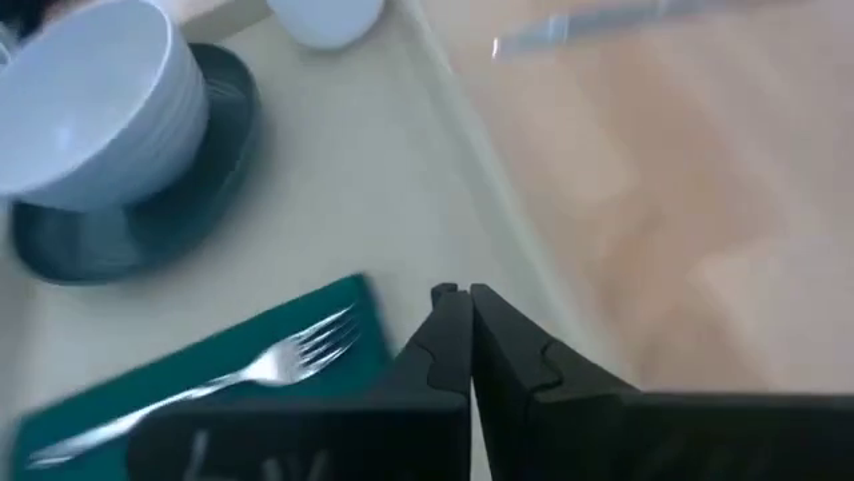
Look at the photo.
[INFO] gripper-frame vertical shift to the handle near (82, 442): 13.7 centimeters down.
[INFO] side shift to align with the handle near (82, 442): 20.5 centimeters to the left.
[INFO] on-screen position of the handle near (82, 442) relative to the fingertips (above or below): Below.
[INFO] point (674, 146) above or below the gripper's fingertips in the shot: Above.
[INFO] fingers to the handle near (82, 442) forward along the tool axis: 9.0 centimeters.
